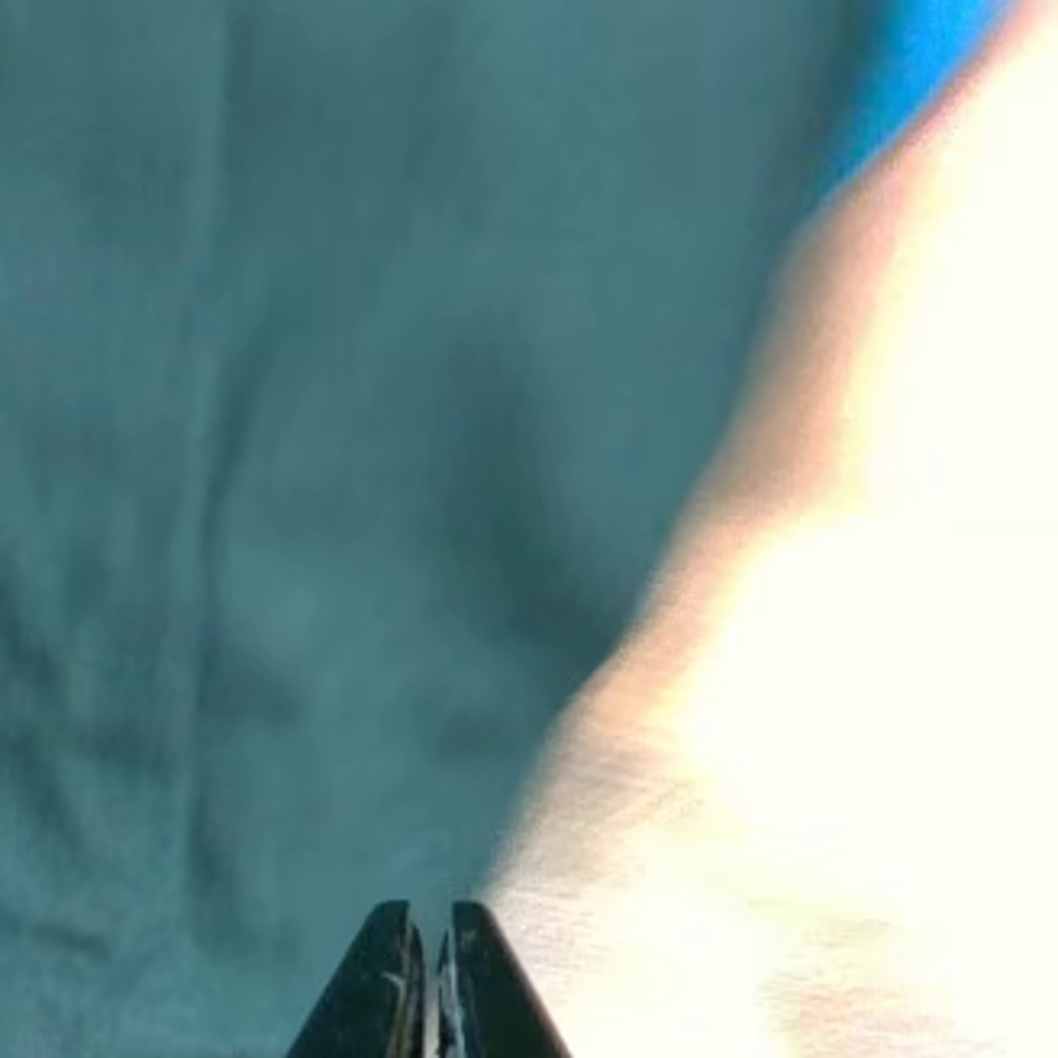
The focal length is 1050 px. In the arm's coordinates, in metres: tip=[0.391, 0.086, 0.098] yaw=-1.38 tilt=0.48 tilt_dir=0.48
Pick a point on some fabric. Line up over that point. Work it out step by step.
Fabric: at (75, 375)
Spot straight below the gripper: (517, 760)
Offset right in the picture ~ -0.086 m
Offset up in the picture ~ 0.074 m
Picture right, in the arm's axes = (cos(yaw), sin(yaw)) = (cos(-1.38), sin(-1.38)) = (0.190, -0.982)
Picture up, in the arm's axes = (-sin(yaw), cos(yaw)) = (0.982, 0.190)
Move = offset right * picture right + offset up * picture up = -0.086 * (0.190, -0.982) + 0.074 * (0.982, 0.190) = (0.056, 0.099) m
Target = tip + move = (0.391, 0.086) + (0.056, 0.099) = (0.447, 0.185) m
Distance to move = sqrt(0.056**2 + 0.099**2) = 0.114 m
Already lined up (within 0.02 m)? 0.114 >= 0.02, so no
